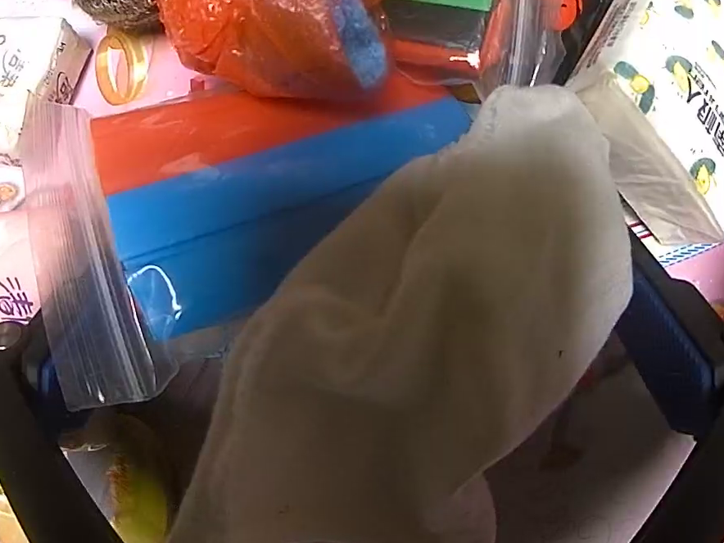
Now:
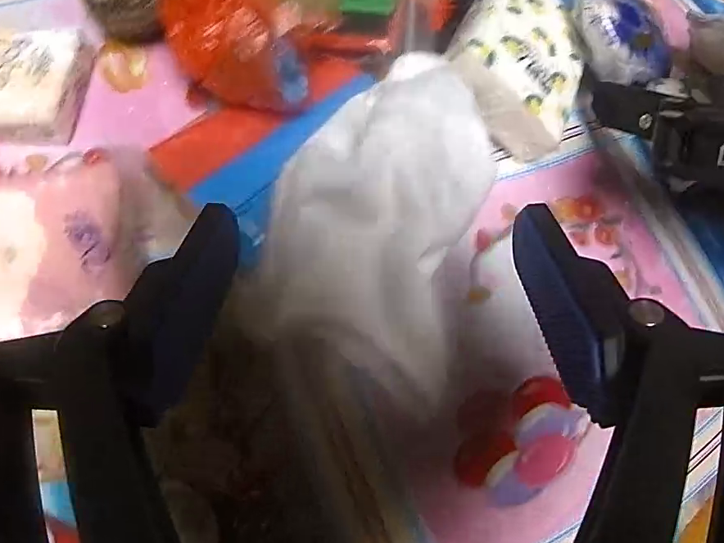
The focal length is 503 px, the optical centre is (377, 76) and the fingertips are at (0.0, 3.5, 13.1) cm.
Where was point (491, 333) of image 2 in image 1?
[562, 510]
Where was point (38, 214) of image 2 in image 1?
out of view
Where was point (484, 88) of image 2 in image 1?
[630, 146]
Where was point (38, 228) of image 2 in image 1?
out of view
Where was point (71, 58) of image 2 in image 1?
[48, 61]
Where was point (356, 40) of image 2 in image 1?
[435, 51]
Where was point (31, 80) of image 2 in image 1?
out of view
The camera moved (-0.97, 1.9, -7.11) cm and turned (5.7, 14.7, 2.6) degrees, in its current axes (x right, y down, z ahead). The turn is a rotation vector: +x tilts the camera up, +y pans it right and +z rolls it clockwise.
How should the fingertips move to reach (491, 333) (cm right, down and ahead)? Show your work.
In image 1: (562, 510)
Lens distortion: too large to triangulate
Estimated depth ≈ 14.3 cm
Right of the camera ≈ 3.7 cm
Down from the camera ≈ 8.2 cm
From the fingertips = (right, down, depth) − fingertips = (3.7, 8.2, 14.3) − (0.0, 3.5, 13.1) = (3.7, 4.7, 1.2) cm
If I closed now, would that point be between the fingertips? no
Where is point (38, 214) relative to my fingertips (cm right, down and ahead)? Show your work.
In image 1: out of view, so can't triangulate
Estimated depth ≈ 11.6 cm
Right of the camera ≈ -9.7 cm
Down from the camera ≈ 3.9 cm
From the fingertips = (right, down, depth) − fingertips = (-9.7, 3.9, 11.6) − (0.0, 3.5, 13.1) = (-9.7, 0.4, -1.5) cm
If I closed now, would that point be between the fingertips? no
